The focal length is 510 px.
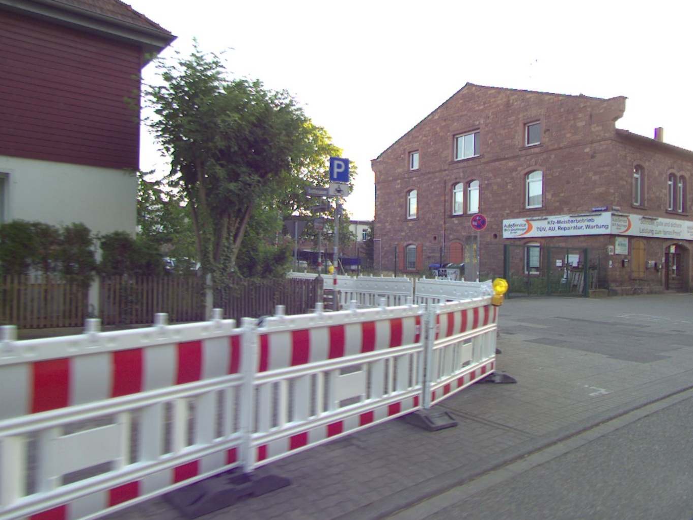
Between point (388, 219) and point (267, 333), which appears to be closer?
point (267, 333)

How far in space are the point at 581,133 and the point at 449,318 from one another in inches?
966

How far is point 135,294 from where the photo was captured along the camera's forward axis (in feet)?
29.7

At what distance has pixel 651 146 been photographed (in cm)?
2716

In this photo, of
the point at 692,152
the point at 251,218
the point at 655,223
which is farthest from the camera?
the point at 692,152

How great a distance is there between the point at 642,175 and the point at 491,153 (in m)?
7.75

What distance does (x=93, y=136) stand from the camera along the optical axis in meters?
10.0

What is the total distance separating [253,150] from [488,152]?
23.3m

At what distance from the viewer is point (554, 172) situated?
27.4 meters

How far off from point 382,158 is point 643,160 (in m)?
17.4

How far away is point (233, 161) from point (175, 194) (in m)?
1.38

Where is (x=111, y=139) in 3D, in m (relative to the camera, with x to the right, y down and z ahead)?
(-4.92, -2.42, 10.24)

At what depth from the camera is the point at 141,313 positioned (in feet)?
30.1

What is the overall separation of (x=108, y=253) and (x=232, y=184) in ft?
8.38

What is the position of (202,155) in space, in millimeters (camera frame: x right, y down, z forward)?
(-2668, -1862, 9200)

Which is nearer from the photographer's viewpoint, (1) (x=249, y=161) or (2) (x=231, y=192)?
(2) (x=231, y=192)

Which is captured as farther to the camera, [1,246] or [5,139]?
[5,139]

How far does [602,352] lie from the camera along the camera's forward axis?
917 centimetres

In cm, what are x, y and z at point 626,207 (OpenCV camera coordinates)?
(1362, -247, 2574)

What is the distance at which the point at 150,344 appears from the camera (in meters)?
8.38

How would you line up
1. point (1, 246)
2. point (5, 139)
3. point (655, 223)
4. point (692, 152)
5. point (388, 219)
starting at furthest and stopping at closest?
point (388, 219) > point (692, 152) > point (655, 223) > point (5, 139) > point (1, 246)

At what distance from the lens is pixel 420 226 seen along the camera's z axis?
35.5 m

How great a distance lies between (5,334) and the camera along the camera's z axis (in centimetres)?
775
